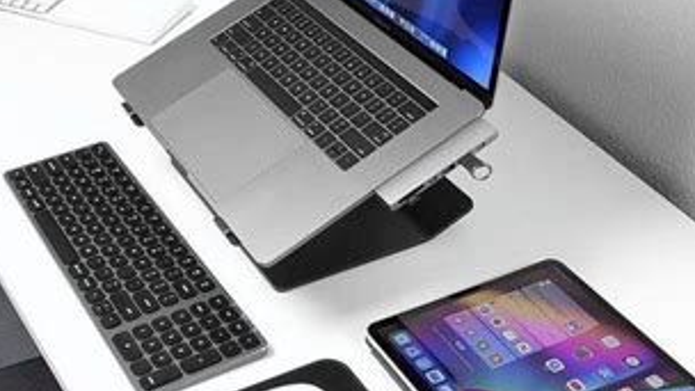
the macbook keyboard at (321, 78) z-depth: 172 cm
